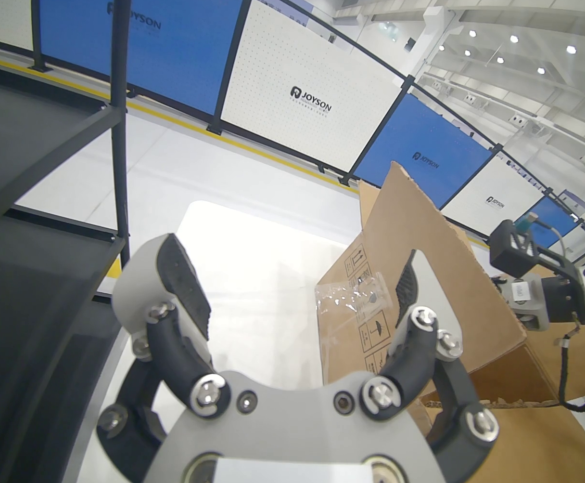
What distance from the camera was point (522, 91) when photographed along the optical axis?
152.60 inches

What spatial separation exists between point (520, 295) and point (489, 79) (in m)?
6.38

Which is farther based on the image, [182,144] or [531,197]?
[531,197]

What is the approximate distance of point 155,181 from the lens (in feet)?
4.59

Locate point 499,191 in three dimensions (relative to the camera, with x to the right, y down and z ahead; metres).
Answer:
(2.826, -0.683, 2.958)

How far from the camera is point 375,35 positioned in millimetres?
4597

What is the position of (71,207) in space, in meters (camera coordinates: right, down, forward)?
(-1.046, -0.161, 1.043)

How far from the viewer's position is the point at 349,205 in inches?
92.90

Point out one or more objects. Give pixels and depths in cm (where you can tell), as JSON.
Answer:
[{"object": "box", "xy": [466, 284], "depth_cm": 16.1}, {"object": "clear plastic pouch", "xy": [352, 295]}]

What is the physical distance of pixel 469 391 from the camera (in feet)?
0.23

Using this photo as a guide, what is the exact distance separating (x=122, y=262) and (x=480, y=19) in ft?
20.76

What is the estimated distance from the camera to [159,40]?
1.67 m

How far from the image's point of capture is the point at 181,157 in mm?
1685

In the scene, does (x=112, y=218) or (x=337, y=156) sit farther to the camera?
(x=337, y=156)

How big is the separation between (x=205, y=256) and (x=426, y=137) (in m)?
2.80

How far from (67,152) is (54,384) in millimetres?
538

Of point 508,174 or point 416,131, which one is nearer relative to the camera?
point 416,131

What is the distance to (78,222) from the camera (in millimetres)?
576
